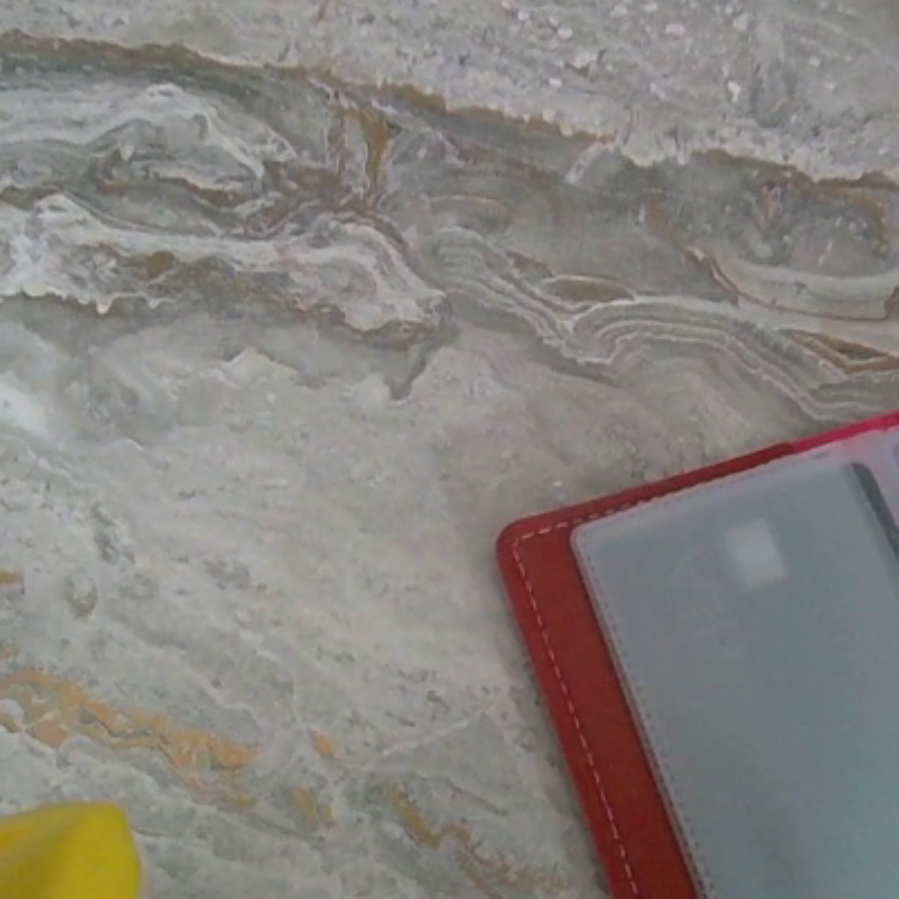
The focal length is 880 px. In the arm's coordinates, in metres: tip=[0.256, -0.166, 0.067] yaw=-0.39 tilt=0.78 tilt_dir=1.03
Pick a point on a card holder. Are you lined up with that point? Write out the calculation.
Card holder: at (841, 727)
Spot straight below the gripper: (527, 841)
Offset right in the picture ~ 0.054 m
Offset up in the picture ~ 0.018 m
Picture right, in the arm's axes = (cos(yaw), sin(yaw)) = (cos(-0.39), sin(-0.39)) = (0.925, -0.380)
Picture up, in the arm's axes = (-sin(yaw), cos(yaw)) = (0.380, 0.925)
Move = offset right * picture right + offset up * picture up = 0.054 * (0.925, -0.380) + 0.018 * (0.380, 0.925) = (0.057, -0.004) m
Target = tip + move = (0.256, -0.166) + (0.057, -0.004) = (0.313, -0.170) m
Distance to move = sqrt(0.057**2 + (-0.004)**2) = 0.057 m
Lined up (within 0.02 m)? 0.057 >= 0.02, so no
